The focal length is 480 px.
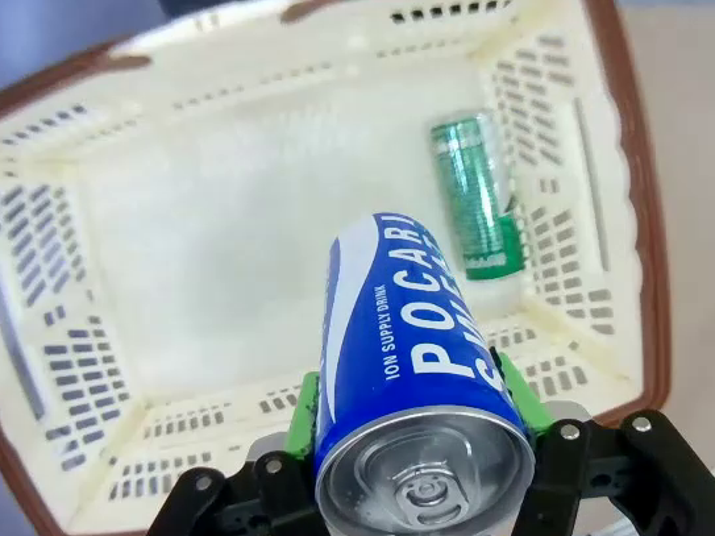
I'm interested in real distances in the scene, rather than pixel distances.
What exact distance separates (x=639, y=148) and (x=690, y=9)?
37.1 centimetres

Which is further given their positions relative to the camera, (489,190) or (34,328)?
(489,190)

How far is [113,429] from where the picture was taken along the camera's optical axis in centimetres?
34.0

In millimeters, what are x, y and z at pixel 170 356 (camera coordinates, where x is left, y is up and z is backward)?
(171, -80, -408)

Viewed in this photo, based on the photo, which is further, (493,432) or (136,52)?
(136,52)

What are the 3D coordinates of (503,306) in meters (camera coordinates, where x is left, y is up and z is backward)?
(-0.130, -0.034, -0.412)

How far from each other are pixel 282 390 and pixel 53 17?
120.7cm

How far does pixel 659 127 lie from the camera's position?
40.2cm

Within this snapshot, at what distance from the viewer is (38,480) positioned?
0.22 m

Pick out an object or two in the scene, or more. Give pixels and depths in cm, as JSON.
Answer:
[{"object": "basket floor", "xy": [224, 249], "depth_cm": 39.5}, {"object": "blue can", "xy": [415, 339], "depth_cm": 11.7}, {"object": "green can", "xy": [477, 198], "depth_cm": 35.6}]

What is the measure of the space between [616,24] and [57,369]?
403mm

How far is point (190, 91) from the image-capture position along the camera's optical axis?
0.28 meters

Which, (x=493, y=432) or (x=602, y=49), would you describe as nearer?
(x=493, y=432)

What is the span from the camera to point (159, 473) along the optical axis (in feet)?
0.97

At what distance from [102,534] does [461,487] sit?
0.775 ft

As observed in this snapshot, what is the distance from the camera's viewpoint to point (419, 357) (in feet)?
0.36

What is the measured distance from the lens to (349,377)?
113 millimetres

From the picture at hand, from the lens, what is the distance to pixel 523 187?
35.3 cm
